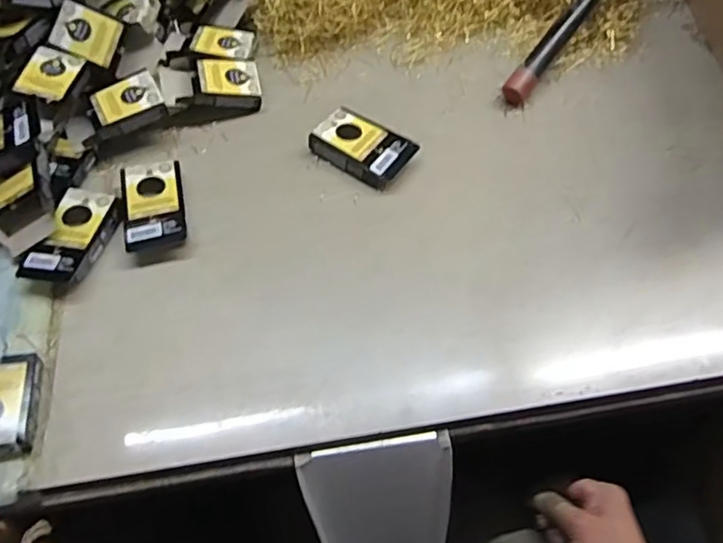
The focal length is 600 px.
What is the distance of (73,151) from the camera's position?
1.918 ft

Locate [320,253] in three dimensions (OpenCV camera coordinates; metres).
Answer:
(-0.037, -0.016, 0.547)

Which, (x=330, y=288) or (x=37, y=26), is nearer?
(x=330, y=288)

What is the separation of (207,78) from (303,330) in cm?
29.0

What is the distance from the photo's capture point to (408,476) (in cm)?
45.7

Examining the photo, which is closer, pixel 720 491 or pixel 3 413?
pixel 3 413

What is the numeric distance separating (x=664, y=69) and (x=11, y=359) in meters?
0.713

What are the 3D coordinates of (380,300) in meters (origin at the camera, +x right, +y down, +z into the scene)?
(0.017, 0.025, 0.513)

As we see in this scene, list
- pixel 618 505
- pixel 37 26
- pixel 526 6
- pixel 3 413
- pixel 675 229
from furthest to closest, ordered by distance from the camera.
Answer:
pixel 526 6, pixel 37 26, pixel 675 229, pixel 618 505, pixel 3 413

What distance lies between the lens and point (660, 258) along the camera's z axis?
529 mm

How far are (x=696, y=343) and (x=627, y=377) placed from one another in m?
0.070

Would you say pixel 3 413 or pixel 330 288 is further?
pixel 330 288

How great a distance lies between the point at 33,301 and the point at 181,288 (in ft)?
0.400

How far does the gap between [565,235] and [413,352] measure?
181mm

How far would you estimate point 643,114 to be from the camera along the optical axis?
638 millimetres

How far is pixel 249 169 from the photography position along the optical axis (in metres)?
0.596

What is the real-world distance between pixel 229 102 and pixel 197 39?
98 millimetres

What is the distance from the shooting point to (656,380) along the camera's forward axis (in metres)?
0.470

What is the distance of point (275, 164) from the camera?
59.9cm

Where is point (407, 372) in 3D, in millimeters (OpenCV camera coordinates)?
(37, 80, 475)

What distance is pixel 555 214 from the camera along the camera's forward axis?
1.822 feet

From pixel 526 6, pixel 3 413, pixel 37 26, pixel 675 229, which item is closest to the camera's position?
pixel 3 413

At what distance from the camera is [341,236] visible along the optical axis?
55.4cm
